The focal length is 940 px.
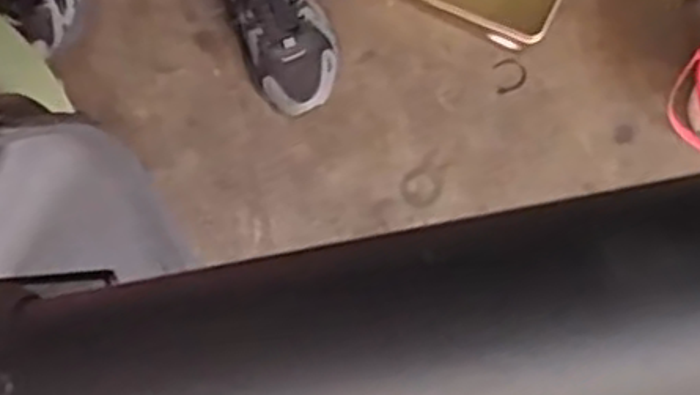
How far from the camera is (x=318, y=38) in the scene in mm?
1146

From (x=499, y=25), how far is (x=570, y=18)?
17.8cm

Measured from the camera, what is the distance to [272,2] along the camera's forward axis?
43.31 inches

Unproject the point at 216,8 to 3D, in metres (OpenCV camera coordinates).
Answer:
(-0.175, -0.249, 1.225)

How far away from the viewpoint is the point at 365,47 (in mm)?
1208

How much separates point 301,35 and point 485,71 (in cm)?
23.9

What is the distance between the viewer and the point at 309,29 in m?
1.14

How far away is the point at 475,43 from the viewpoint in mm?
1180

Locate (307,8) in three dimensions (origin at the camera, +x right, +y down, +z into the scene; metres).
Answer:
(-0.051, -0.231, 1.132)

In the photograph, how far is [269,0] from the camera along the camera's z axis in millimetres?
1095

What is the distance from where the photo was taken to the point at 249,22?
3.699ft

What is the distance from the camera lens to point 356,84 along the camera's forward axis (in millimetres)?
1224

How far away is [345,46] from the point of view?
1212 millimetres

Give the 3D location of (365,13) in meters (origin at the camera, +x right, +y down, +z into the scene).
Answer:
(0.021, -0.239, 1.201)
